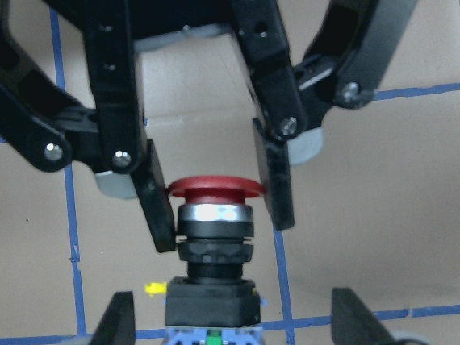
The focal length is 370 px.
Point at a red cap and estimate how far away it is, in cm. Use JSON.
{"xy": [198, 189], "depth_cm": 13.9}
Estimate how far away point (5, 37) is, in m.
0.106
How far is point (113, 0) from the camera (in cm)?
8.7
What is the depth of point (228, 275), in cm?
13.4
